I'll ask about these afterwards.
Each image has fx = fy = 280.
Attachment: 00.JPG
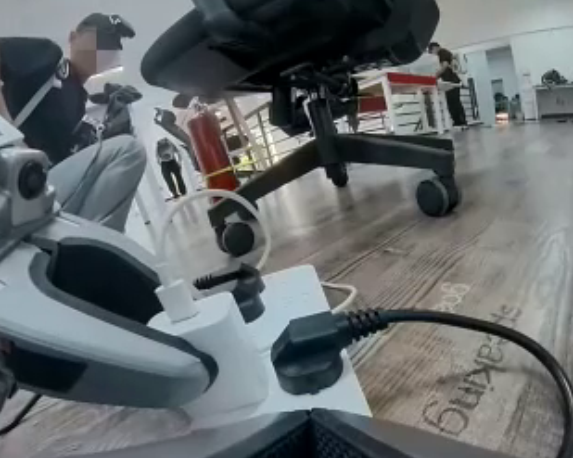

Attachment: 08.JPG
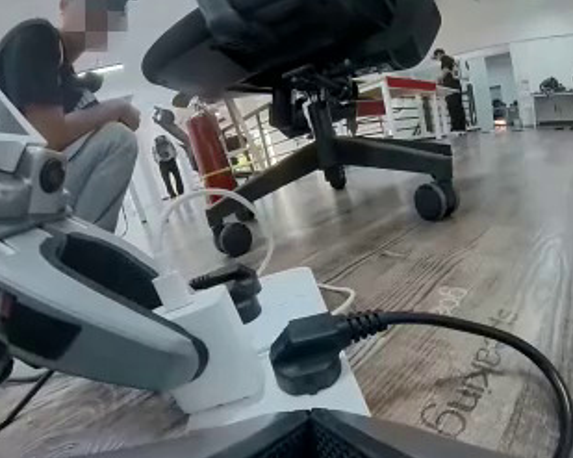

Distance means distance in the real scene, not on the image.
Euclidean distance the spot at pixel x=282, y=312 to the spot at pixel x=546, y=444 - 7in.
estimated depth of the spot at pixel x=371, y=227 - 18in.
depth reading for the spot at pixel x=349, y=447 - 3in.
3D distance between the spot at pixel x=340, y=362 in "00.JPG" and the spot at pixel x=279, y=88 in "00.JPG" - 27in.
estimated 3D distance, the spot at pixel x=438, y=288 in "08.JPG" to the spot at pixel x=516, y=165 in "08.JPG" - 31in.
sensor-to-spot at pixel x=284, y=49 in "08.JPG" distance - 19in.
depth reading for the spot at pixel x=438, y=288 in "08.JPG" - 9in.
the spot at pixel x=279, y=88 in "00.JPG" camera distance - 26in.
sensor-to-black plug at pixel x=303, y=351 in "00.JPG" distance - 5in.
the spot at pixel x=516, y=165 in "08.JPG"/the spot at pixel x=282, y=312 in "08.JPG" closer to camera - The spot at pixel x=282, y=312 in "08.JPG".
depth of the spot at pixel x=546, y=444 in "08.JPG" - 3in.
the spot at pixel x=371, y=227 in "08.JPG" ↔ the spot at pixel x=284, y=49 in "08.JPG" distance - 14in.
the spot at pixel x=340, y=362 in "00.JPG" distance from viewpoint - 5in.
